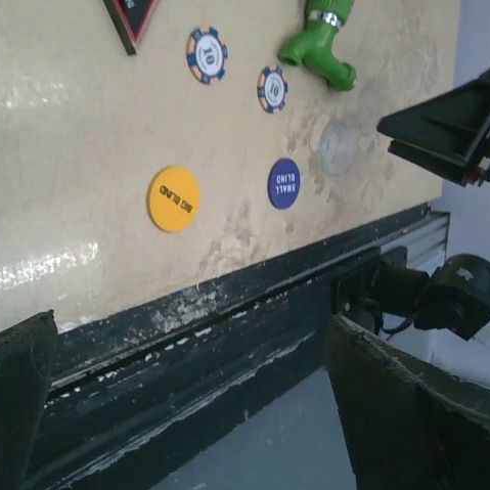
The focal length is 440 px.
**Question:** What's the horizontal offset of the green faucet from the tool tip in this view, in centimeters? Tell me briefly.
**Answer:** Approximately 8.8 cm to the right.

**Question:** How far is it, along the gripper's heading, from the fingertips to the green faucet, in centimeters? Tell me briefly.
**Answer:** Something like 29.9 cm.

